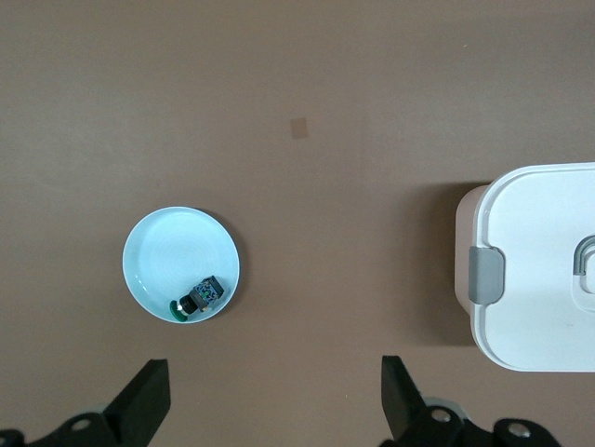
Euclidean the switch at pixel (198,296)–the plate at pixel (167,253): 8.8 cm
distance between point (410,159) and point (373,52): 16.5 cm
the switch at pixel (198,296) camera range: 54.8 cm
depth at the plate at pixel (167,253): 57.3 cm
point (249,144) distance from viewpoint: 54.9 cm
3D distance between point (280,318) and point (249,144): 27.6 cm
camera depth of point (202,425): 60.9 cm
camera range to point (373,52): 52.4 cm
